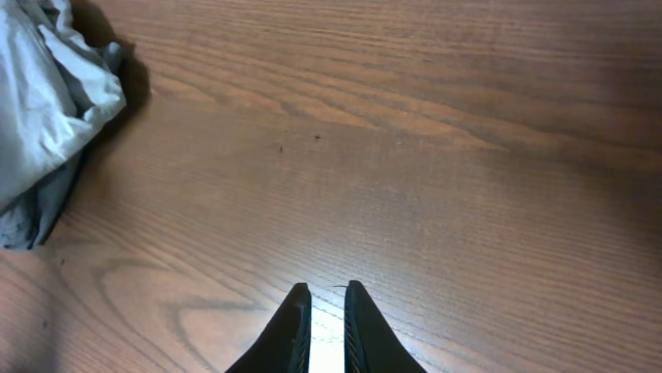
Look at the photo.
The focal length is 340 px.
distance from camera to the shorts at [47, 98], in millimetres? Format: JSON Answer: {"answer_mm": 340}
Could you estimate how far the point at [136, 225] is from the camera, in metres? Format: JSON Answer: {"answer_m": 0.365}
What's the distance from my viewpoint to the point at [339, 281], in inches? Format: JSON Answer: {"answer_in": 11.2}
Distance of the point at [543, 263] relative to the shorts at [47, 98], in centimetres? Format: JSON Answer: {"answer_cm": 47.7}
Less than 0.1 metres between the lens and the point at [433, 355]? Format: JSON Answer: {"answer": false}
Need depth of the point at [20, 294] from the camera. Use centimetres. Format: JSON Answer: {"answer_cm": 40.3}
